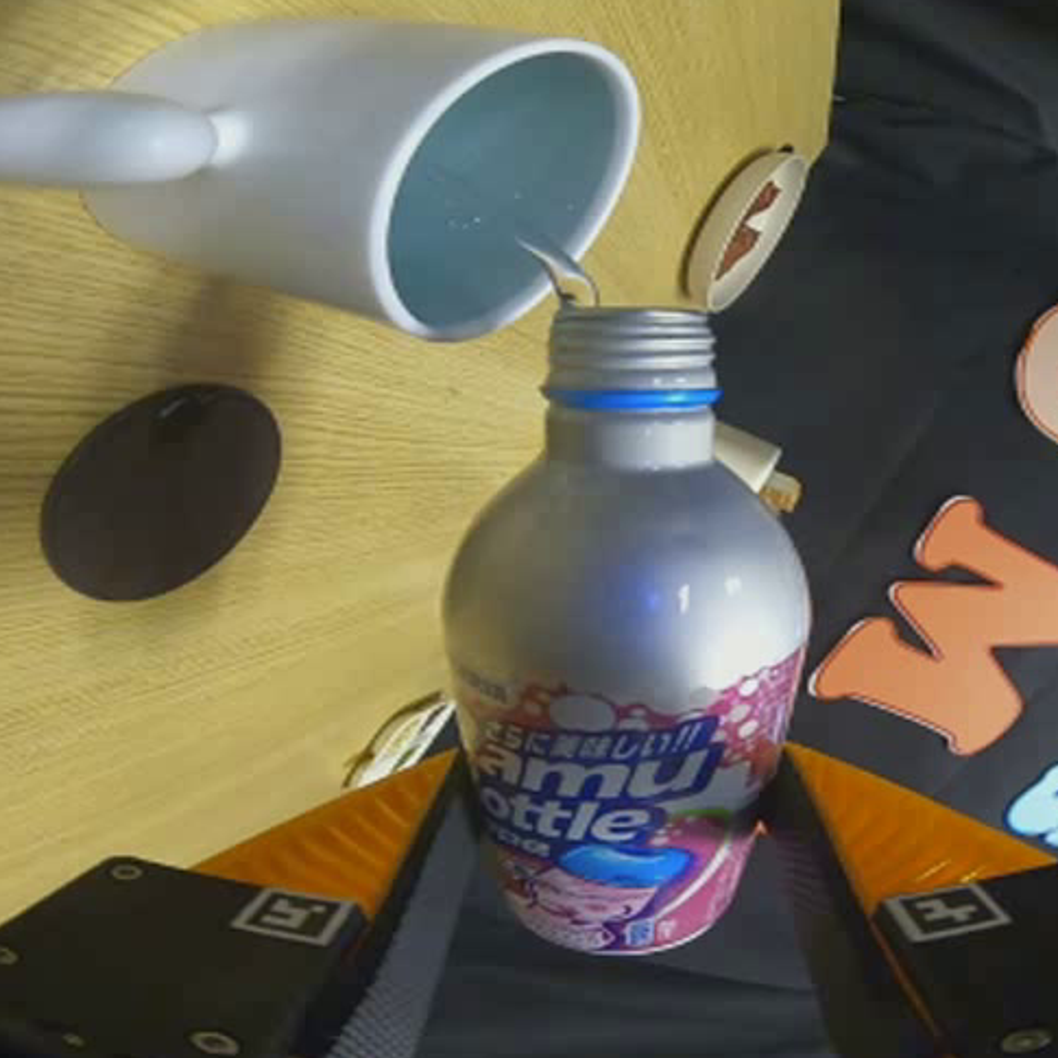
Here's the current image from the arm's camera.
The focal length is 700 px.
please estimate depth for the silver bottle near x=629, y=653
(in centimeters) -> The silver bottle near x=629, y=653 appears at a camera distance of 9.9 centimeters.
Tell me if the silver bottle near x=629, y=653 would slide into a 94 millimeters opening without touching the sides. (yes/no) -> Yes.
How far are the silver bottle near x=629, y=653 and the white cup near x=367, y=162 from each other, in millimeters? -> The actual distance between the silver bottle near x=629, y=653 and the white cup near x=367, y=162 is close to 88 millimeters.
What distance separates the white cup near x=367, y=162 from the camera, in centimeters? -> The distance between the lens and the white cup near x=367, y=162 is 8.3 centimeters.
